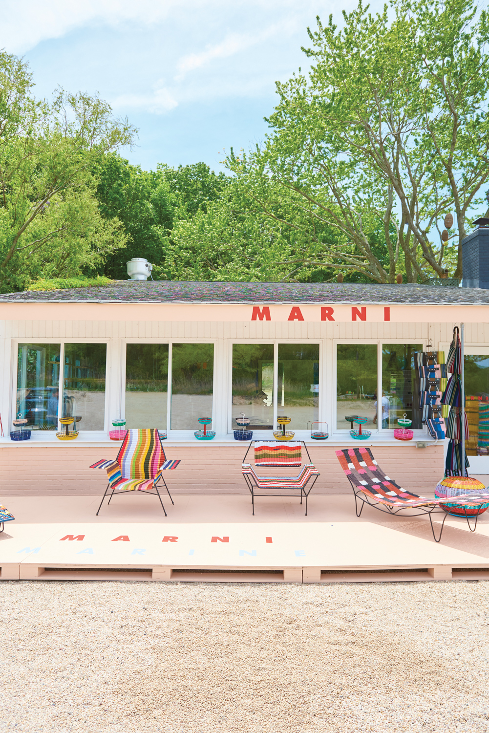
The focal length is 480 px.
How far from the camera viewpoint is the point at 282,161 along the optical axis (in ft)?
68.7

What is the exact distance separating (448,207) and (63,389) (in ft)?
65.7

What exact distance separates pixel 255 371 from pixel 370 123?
56.9 feet

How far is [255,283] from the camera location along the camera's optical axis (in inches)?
488

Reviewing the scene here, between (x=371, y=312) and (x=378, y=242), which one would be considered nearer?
(x=371, y=312)

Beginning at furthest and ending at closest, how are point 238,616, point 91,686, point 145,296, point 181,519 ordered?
point 145,296 > point 181,519 > point 238,616 > point 91,686

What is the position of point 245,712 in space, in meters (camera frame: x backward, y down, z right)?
(-2.83, 2.04, 0.01)

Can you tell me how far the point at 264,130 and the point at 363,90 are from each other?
4978 millimetres

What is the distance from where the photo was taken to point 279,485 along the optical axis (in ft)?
21.2

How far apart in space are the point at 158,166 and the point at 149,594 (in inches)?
1328

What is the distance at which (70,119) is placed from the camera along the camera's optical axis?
822 inches

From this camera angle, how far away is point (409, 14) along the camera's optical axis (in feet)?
62.2

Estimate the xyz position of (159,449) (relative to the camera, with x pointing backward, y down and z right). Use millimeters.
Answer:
(-7004, 1207, -1239)

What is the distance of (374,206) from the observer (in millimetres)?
23344

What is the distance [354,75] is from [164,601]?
804 inches

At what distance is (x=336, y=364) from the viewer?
842cm

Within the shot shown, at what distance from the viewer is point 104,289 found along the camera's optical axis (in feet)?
32.4

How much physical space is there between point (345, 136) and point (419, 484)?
17417mm

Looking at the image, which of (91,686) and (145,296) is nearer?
(91,686)

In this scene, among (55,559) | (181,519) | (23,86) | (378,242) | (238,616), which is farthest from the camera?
(378,242)

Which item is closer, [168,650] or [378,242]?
[168,650]

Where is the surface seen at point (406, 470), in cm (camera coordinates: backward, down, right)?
(-798, 172, 269)

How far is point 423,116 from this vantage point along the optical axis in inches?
801
